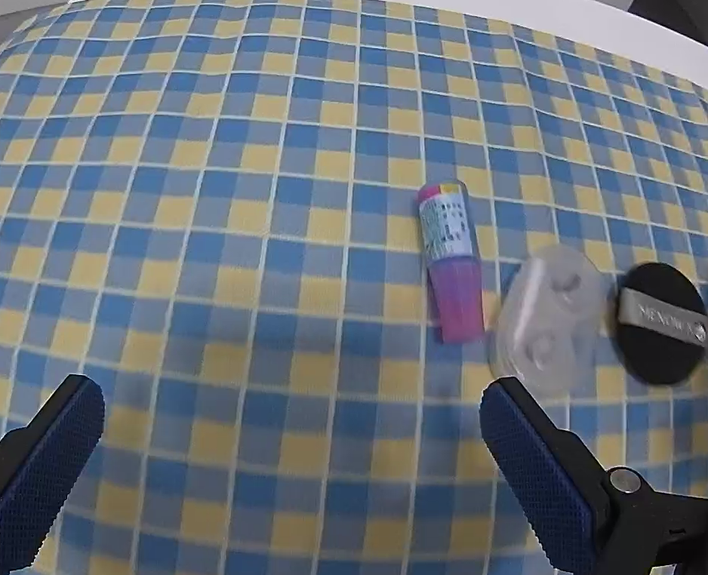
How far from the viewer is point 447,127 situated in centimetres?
19.1

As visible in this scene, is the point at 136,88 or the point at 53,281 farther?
the point at 136,88

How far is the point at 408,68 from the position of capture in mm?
201

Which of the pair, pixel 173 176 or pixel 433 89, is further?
pixel 433 89

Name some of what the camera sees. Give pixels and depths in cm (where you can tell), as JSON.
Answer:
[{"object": "blue-and-yellow checked cloth", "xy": [219, 209], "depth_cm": 16.4}, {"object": "clear frosted case", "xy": [547, 322]}, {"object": "purple tube", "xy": [449, 254], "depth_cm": 15.7}]

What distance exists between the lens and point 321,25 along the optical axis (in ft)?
0.67

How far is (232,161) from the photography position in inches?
6.77

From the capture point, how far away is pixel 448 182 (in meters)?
0.17

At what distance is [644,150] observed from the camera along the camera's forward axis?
0.20m

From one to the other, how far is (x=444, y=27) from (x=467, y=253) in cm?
13.9

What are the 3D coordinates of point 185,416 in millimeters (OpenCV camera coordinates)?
(-53, 42, 139)

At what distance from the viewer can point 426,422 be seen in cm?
14.8

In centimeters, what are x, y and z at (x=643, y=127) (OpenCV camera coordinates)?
(16.5, -8.3, 21.1)

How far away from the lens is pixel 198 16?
0.658 feet

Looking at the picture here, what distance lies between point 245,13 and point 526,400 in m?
0.22

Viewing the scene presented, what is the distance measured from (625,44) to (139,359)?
0.33 meters

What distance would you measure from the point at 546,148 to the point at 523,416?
0.467 feet
